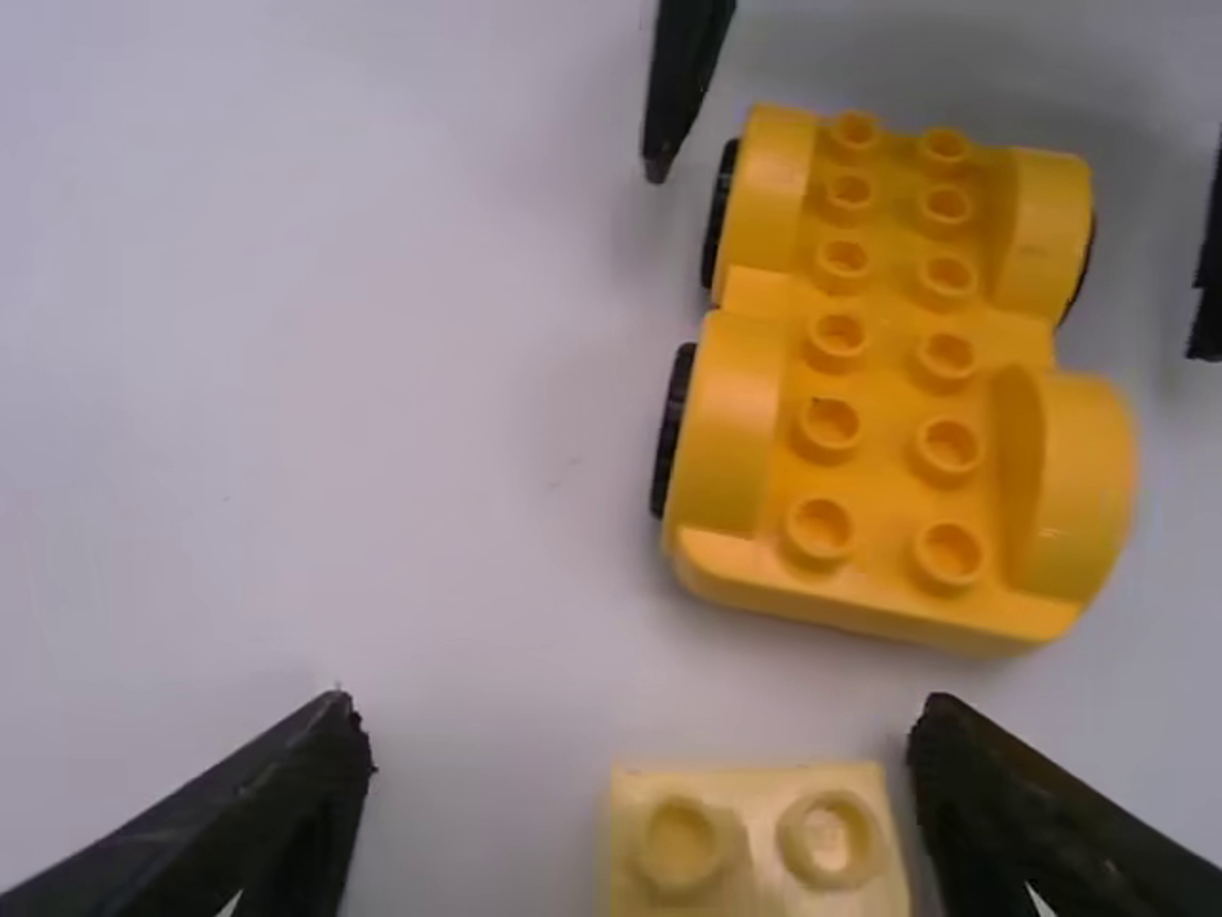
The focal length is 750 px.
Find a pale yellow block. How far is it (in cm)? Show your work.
Location: (762, 841)
Endpoints: (602, 838), (900, 838)
Apparent size = 900 - 602 = 298 px
Actual size: about 3.2 cm
Depth = focal length * actual size / apparent size = 750 * 3.2 / 298 = 8.1 cm
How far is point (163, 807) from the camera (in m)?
0.064
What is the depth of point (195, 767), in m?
0.099
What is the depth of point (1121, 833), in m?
0.060
